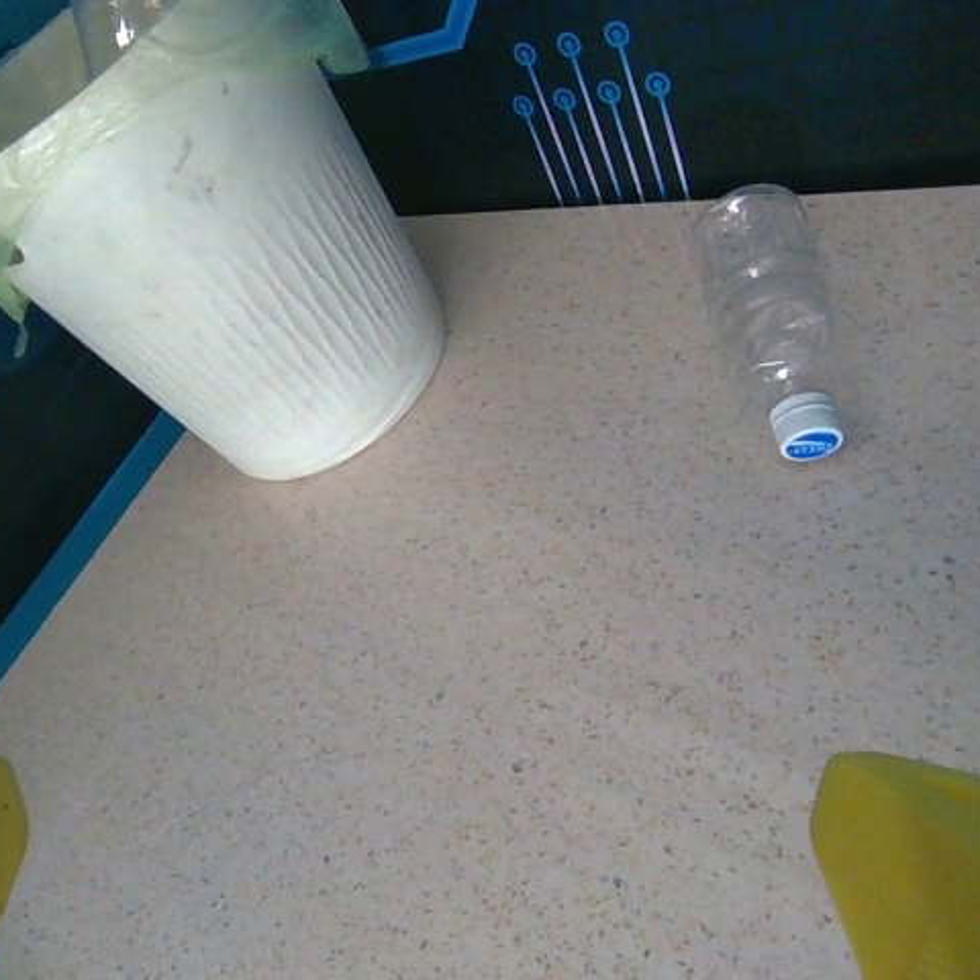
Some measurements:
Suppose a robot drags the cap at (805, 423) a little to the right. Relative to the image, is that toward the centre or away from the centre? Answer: Away from the centre
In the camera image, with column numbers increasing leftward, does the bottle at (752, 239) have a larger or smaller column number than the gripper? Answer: Smaller
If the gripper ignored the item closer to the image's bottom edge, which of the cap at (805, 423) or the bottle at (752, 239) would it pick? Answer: The bottle
